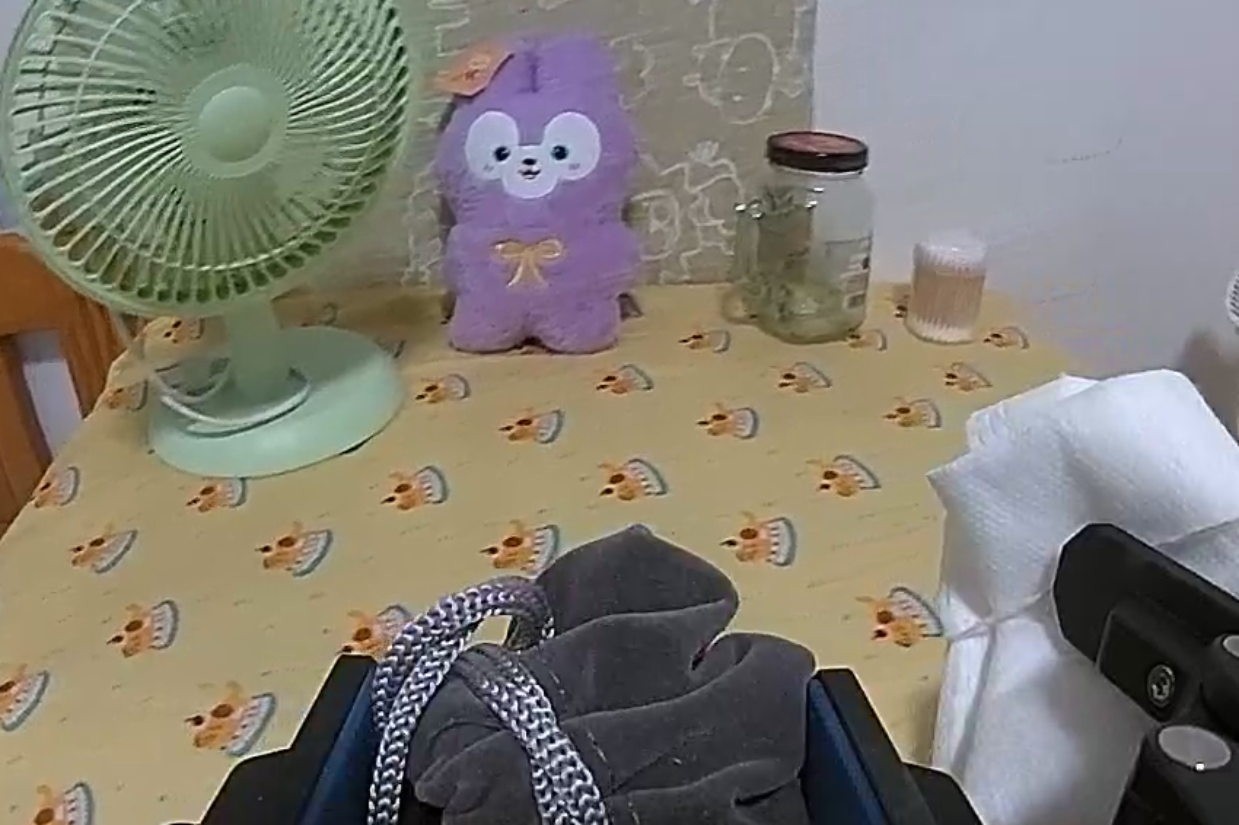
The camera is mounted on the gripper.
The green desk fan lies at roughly 347 mm from the camera.
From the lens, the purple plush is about 586 mm away.
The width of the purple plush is 122 mm.
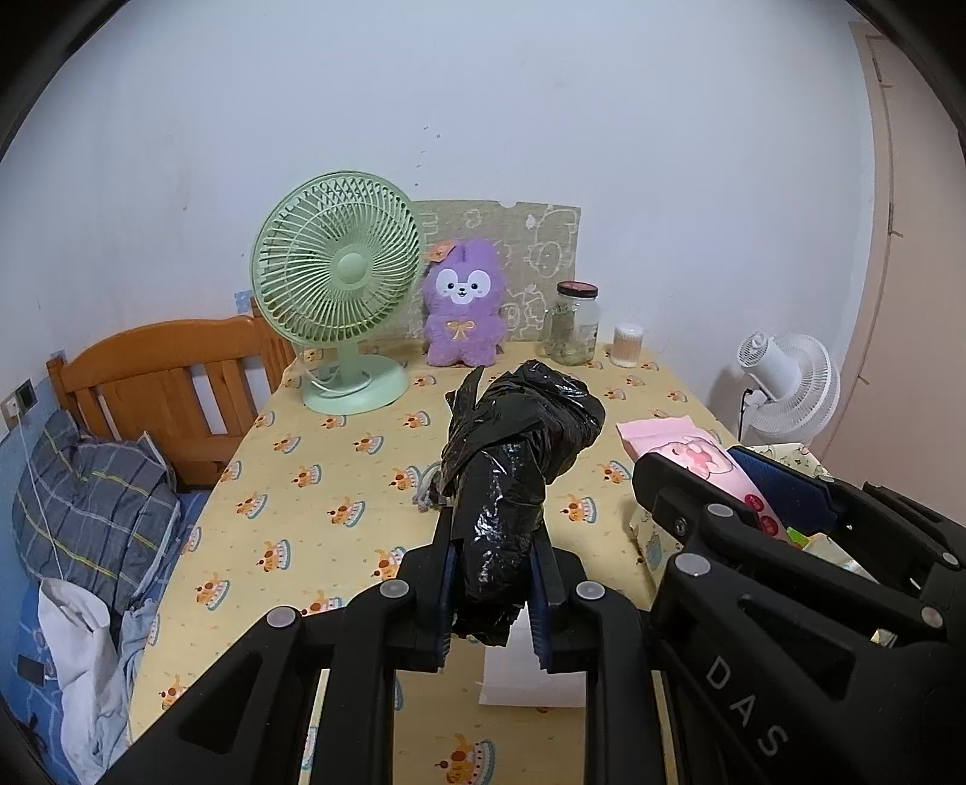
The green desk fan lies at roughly 350 mm from the camera.
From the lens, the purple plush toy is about 584 mm away.
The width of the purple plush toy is 126 mm.
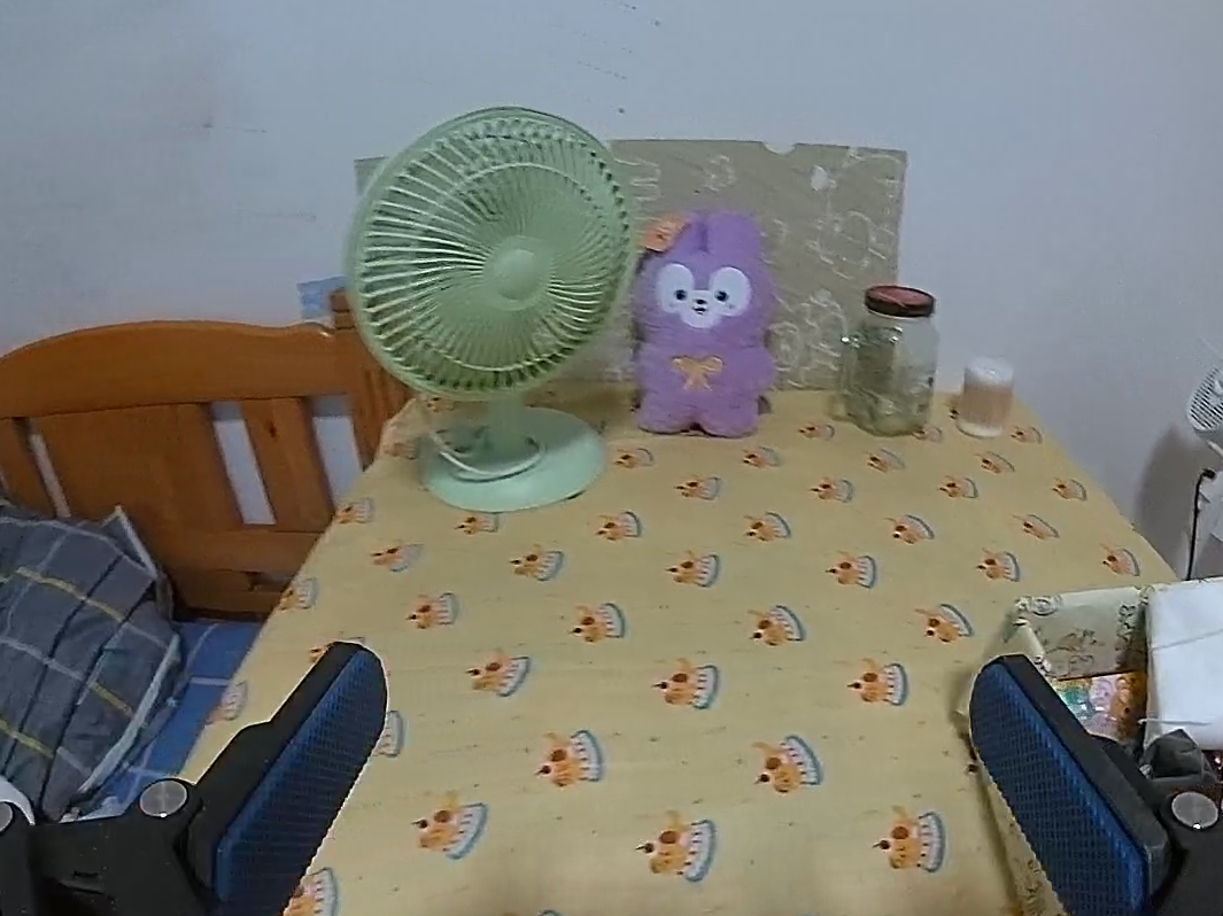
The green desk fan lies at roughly 446 mm from the camera.
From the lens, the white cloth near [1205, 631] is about 278 mm away.
